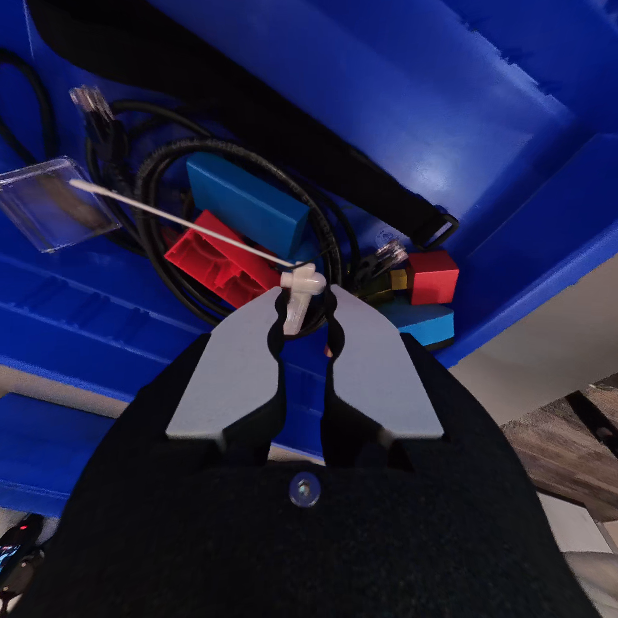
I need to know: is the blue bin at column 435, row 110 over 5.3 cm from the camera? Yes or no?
Yes.
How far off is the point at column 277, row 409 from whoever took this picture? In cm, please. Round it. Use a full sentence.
Relative to the camera, the point at column 277, row 409 sits at a depth of 7 cm.
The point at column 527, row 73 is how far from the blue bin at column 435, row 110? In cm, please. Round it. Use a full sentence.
From the blue bin at column 435, row 110 to the point at column 527, row 73 it is 4 cm.
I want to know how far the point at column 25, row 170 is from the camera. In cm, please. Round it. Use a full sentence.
The point at column 25, row 170 appears at a camera distance of 12 cm.
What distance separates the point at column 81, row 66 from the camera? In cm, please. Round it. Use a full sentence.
In camera coordinates, the point at column 81, row 66 has a depth of 11 cm.
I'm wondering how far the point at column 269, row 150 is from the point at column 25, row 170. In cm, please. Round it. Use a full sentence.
distance from the point at column 25, row 170 to the point at column 269, row 150 is roughly 12 cm
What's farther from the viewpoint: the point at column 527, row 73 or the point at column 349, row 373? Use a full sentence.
Of the point at column 527, row 73 and the point at column 349, row 373, the camera is farther from the point at column 527, row 73.
